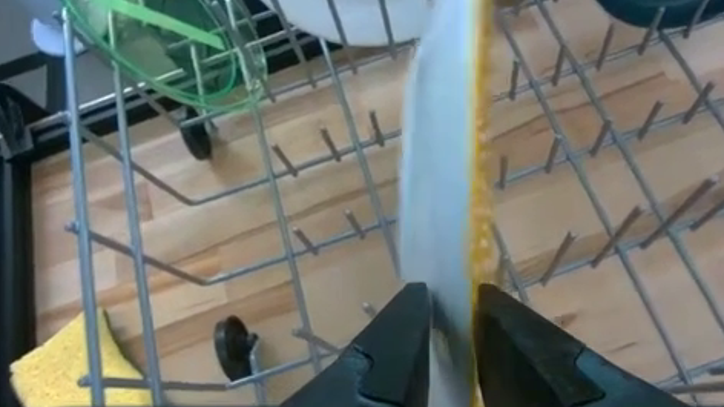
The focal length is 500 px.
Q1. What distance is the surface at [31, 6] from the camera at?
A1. Roughly 159.5 cm.

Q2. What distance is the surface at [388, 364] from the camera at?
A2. Roughly 6.7 cm.

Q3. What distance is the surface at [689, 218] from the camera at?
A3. Roughly 32.0 cm.

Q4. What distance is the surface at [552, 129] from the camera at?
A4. Roughly 36.4 cm.

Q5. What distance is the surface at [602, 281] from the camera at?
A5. Roughly 31.8 cm.

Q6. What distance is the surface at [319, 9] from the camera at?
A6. Roughly 34.3 cm.

